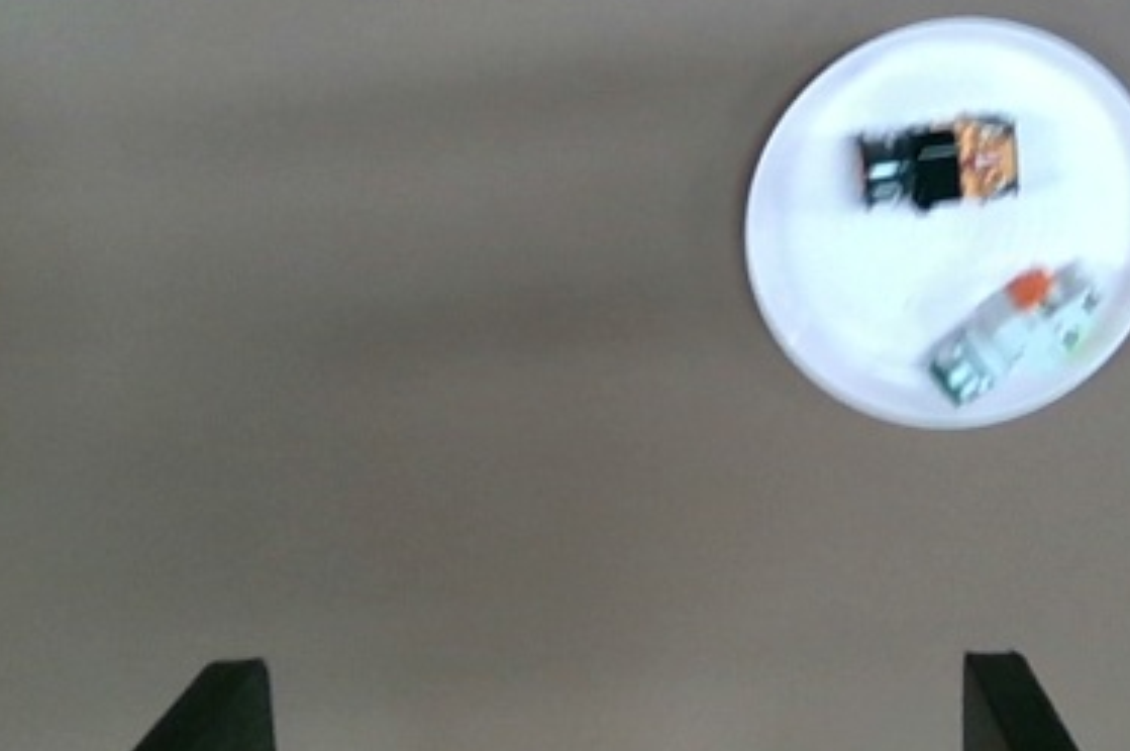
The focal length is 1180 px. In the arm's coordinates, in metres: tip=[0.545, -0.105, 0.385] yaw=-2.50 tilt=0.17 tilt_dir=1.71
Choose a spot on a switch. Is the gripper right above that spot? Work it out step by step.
Switch: at (946, 165)
Spot straight below the gripper: (729, 162)
Offset right in the image ≈ 0.095 m
Offset up in the image ≈ 0.004 m
Image right, in the arm's axes = (cos(yaw), sin(yaw)) = (cos(-2.50), sin(-2.50)) = (-0.801, -0.598)
Image up, in the arm's axes = (-sin(yaw), cos(yaw)) = (0.598, -0.801)
Move = offset right × image right + offset up × image up = 0.095 × (-0.801, -0.598) + 0.004 × (0.598, -0.801) = (-0.074, -0.060) m
New position = tip + move = (0.545, -0.105) + (-0.074, -0.060) = (0.471, -0.165) m
Distance to move = √((-0.074)² + (-0.060)²) = 0.095 m
Lined up (within 0.02 m)? 0.095 ≥ 0.02, so no
